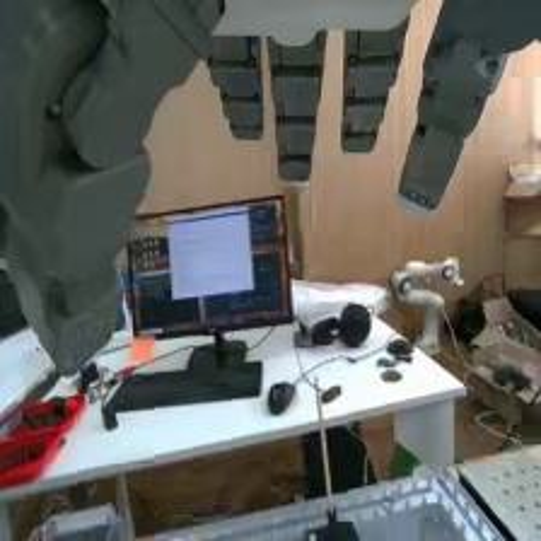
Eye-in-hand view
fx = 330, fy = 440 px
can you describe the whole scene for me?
a grey robot hand hangs over the top and left of the view, in front of a white desk with a monitor, a keyboard, a mouse and headphones on it. there's a red plastic basket at the left, a clear plastic bin at the bottom, and a small white robot arm over on the right. the wall behind is wood-coloured, and there's an open cardboard box with stuff in it near the right edge.
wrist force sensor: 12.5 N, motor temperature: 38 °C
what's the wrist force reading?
12.5 N
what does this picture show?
it shows a grey robot hand in front of a cluttered white desk with a computer setup, in a room with a wood-coloured wall.
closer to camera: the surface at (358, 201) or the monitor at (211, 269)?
the monitor at (211, 269)
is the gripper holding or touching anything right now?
no, the hand looks empty and isn't touching anything.
